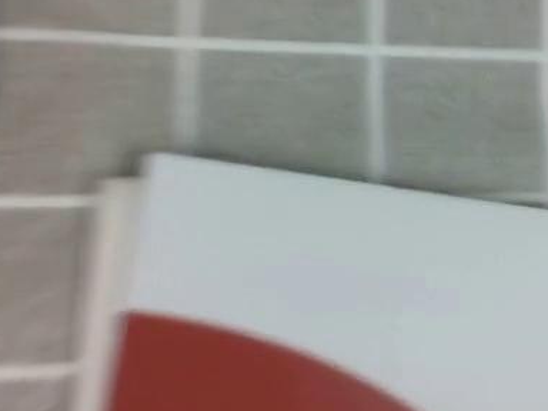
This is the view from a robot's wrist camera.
If I'm looking through this camera, how far away is the spot at <478, 53>? (Unit: mm)
Answer:
around 225 millimetres
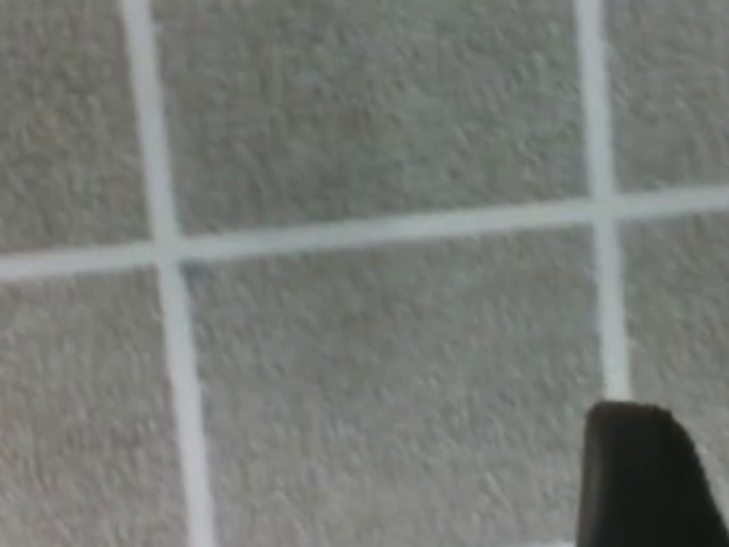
If I'm looking through this camera, how far away is the spot at <702, 43>? (Unit: mm)
Answer:
around 141 millimetres
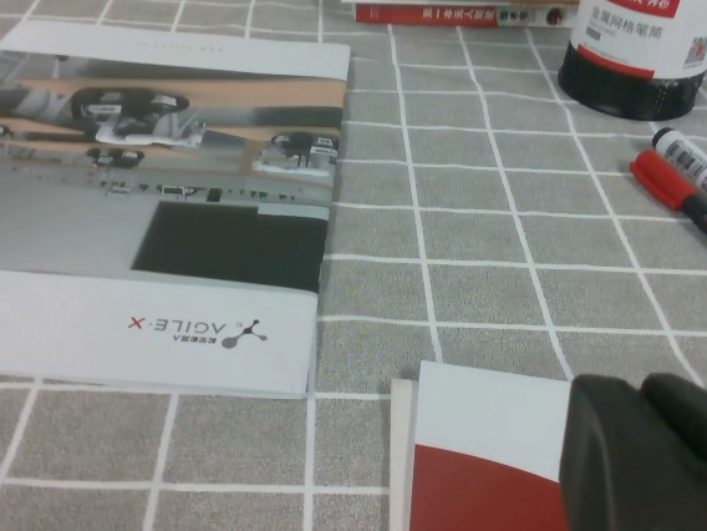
If I'm looking through this camera, how far away is the spot at <121, 117>? (Unit: mm)
Answer:
around 408 millimetres
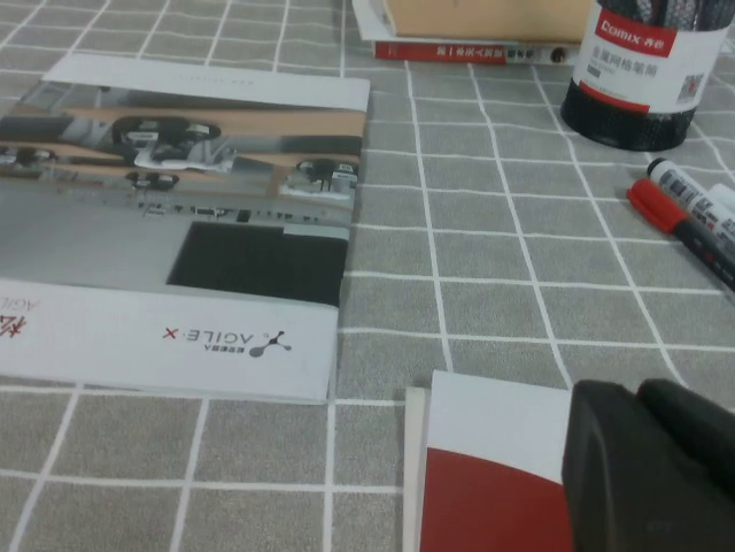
If I'm looking through this camera, how far away is the spot at <389, 441>? (Unit: mm)
Answer:
around 261 millimetres
